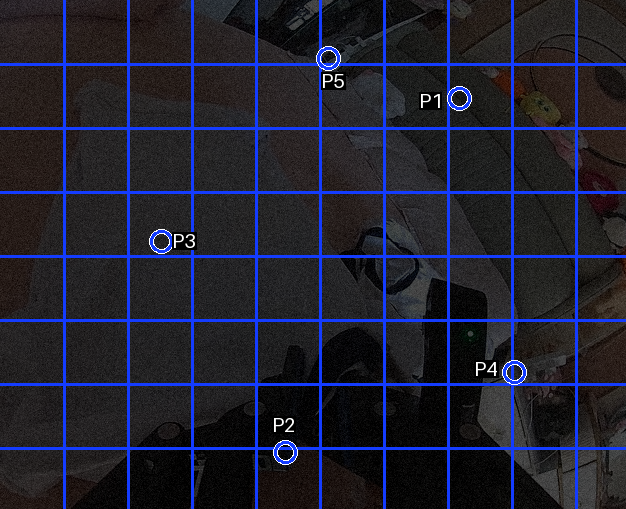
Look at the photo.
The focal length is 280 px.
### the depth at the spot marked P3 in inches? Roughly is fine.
8 inches.

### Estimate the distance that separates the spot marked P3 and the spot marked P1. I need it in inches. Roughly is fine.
52 inches.

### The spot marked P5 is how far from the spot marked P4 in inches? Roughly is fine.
92 inches.

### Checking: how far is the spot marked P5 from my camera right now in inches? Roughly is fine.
73 inches.

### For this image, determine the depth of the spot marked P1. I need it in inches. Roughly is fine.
39 inches.

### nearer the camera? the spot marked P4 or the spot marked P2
The spot marked P2.

